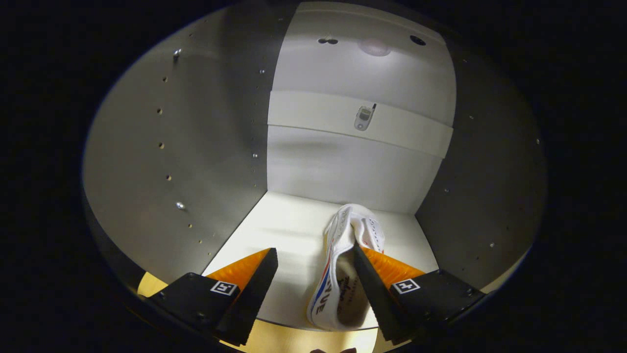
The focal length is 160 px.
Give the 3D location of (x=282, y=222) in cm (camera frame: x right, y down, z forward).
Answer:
(-5.5, 7.3, 24.4)

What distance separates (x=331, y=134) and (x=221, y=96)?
180 millimetres

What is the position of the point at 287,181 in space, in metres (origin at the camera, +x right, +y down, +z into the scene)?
(-0.057, -0.004, 0.308)

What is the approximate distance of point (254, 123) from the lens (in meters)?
0.217

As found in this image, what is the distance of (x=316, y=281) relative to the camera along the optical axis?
0.153 m

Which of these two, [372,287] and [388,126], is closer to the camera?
[372,287]

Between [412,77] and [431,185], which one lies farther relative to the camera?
[431,185]

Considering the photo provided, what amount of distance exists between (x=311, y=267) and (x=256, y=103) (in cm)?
27.1

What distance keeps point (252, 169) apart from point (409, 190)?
292 mm

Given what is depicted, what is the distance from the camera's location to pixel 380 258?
0.113 m

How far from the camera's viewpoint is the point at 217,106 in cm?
12.8

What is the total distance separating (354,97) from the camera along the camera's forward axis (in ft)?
0.708

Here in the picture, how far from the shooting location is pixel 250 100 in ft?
0.599

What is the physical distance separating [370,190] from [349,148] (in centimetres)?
10.2

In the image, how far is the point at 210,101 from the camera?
0.374 feet

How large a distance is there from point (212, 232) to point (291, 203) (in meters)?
0.160

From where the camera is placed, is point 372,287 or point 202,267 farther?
point 202,267

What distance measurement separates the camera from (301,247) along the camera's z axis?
203mm

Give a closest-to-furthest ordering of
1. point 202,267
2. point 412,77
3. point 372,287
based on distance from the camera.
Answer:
point 372,287 < point 202,267 < point 412,77

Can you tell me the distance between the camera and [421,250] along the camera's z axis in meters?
0.208

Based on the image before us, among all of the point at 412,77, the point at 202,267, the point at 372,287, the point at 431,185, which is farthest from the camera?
the point at 431,185

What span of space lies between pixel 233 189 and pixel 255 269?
0.140 metres

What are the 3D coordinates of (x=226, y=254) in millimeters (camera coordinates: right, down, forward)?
(-118, 106, 165)
